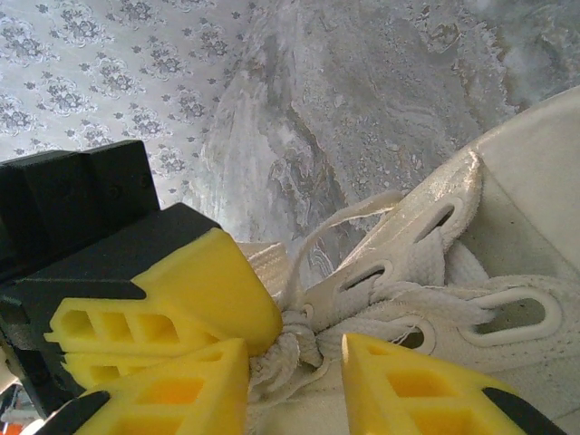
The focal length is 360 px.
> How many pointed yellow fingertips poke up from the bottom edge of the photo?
There are two of them at the bottom edge.
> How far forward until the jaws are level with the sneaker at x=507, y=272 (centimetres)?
approx. 0.9 cm
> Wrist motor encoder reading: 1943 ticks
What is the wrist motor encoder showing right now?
1943 ticks
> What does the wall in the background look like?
It has grey, marbled wallpaper next to a paler section with a floral pattern.
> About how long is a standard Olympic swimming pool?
An Olympic swimming pool is 50 metres long.
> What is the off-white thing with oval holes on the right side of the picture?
It is a shoe with laces threaded through its eyelets.
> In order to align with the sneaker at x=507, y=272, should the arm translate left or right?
right
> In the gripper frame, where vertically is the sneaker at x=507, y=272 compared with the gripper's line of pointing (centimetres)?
up by 1.9 cm
